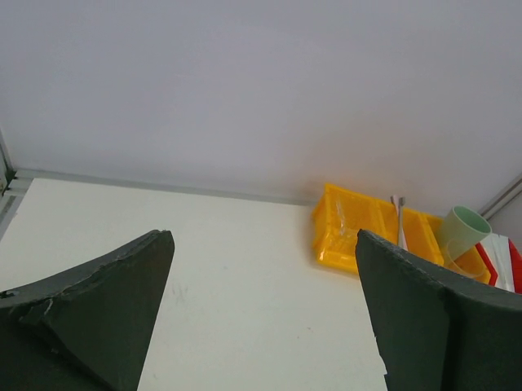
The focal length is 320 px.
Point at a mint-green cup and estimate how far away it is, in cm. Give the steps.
Pixel: (462, 228)
Edges: (446, 217), (470, 249)
Apparent size = sqrt((470 - 446)**2 + (249 - 217)**2) = 40 px
Physical size ~ 8.0 cm
Distance from the camera = focal length * physical size / apparent size = 320 * 8.0 / 40 = 64.0 cm
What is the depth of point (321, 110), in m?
0.610
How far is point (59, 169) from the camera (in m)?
0.620
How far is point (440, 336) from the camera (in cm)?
7.6
